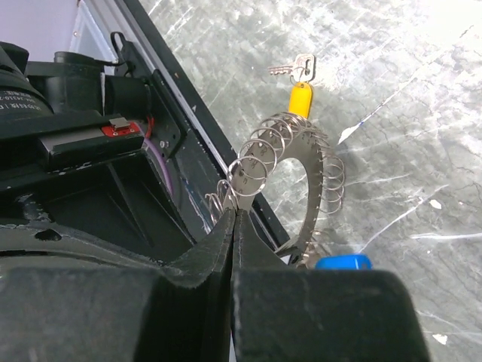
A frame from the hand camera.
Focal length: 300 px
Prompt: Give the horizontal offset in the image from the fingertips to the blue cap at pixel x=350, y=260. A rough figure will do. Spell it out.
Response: right by four inches

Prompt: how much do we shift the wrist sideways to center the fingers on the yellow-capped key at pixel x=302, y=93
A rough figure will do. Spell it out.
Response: right by two inches

